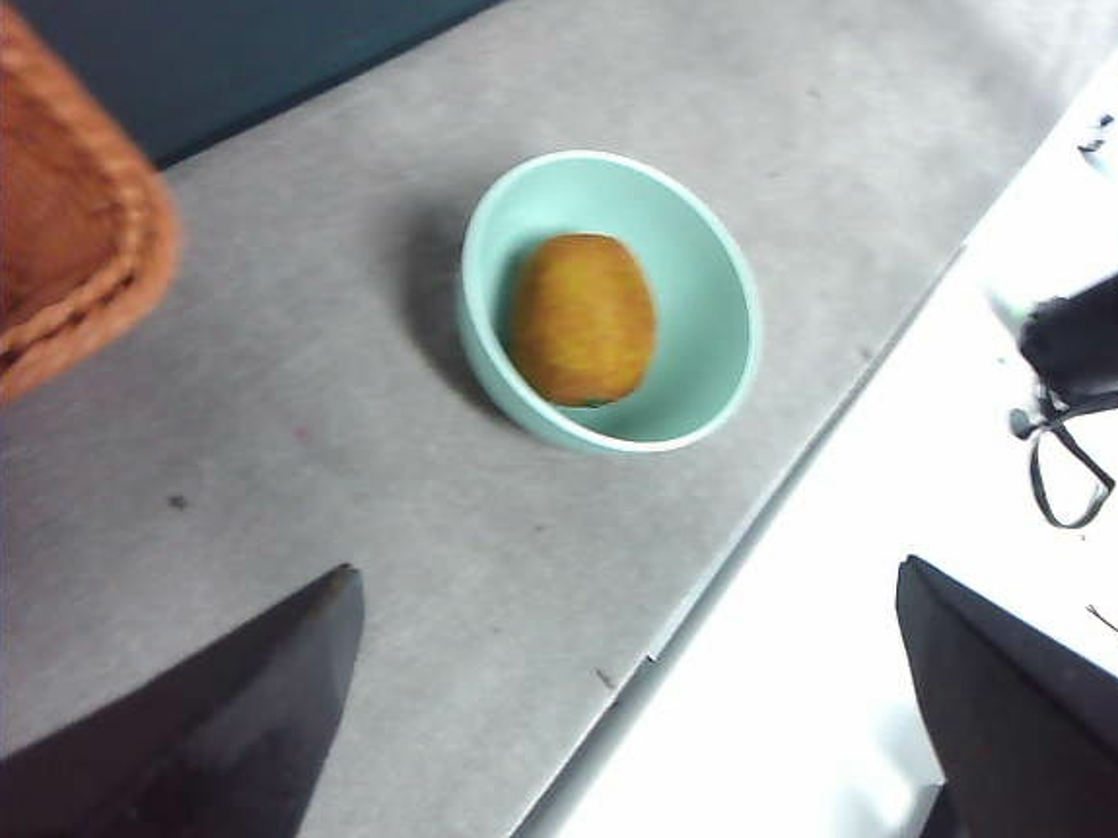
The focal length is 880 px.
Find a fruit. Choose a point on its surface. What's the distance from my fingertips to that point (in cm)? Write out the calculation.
Where the fingertips would meet: pixel (640, 584), depth ≈ 12.3 cm
Fruit: pixel (580, 319), depth ≈ 32.6 cm
Forward = object depth − fingertip depth = 32.6 − 12.3 = 20.3 cm
Right of the fingertips ≈ -2.1 cm
Down from the fingertips ≈ -4.9 cm
Straight-line distance = √(forward² + right² + down²) = √(20.3² + (-2.1)² + (-4.9)²) = 21.0 cm
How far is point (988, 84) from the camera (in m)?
0.606
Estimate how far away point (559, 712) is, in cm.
31.4
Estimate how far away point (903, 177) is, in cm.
52.1
